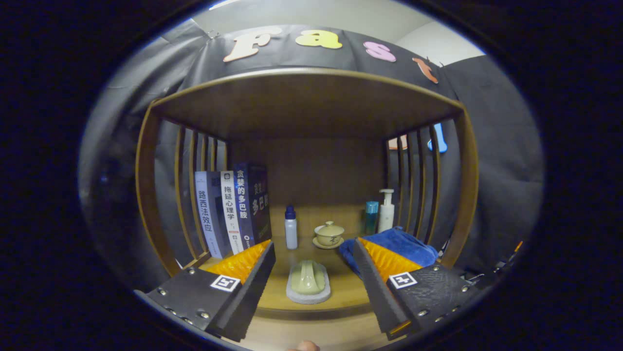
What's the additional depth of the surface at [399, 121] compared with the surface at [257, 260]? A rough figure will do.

approx. 20 cm

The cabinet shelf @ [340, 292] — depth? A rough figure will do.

approx. 21 cm

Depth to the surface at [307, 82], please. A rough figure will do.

approx. 17 cm

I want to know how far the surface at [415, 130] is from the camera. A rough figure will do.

approx. 33 cm

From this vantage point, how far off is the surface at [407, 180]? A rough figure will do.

approx. 40 cm

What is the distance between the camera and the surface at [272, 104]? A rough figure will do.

approx. 23 cm

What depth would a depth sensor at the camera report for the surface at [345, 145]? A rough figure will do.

approx. 50 cm

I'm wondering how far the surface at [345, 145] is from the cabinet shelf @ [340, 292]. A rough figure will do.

approx. 46 cm

